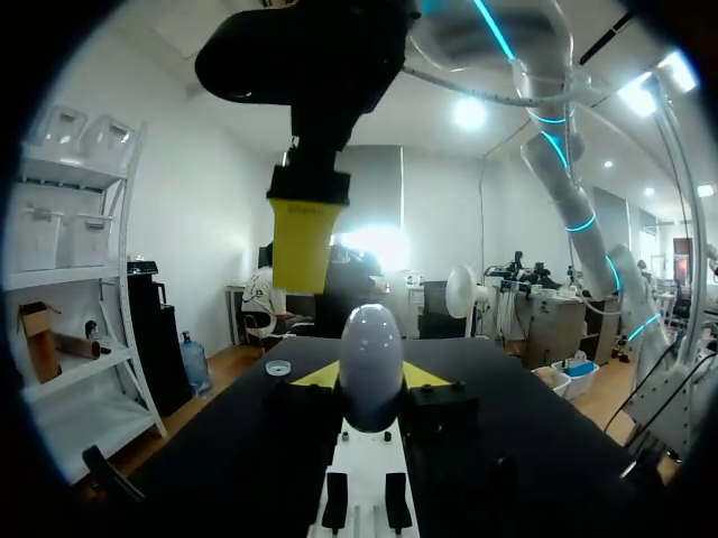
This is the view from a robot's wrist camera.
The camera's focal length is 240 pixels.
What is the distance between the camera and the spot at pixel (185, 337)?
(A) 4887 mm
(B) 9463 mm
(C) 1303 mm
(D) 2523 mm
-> C
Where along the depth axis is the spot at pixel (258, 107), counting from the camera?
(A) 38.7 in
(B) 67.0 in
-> B
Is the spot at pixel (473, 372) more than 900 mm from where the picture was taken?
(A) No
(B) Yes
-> A
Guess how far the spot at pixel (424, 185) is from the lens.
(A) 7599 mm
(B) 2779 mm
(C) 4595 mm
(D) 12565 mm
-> B
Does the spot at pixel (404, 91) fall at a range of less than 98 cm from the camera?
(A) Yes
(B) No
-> B
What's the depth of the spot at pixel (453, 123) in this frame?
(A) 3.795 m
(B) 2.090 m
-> B
